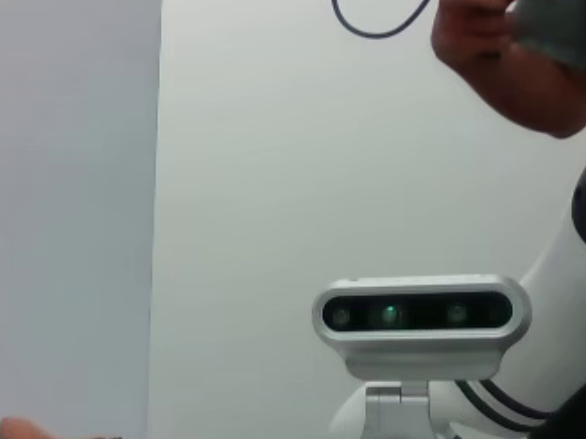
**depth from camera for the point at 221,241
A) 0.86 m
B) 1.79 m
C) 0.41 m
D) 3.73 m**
B

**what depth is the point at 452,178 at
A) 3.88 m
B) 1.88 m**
B

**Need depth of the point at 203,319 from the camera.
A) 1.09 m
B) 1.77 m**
B

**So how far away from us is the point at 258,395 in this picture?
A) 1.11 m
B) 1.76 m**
B

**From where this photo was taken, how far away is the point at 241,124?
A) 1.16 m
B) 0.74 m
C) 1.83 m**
C

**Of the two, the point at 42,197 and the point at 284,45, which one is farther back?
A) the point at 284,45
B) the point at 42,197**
A

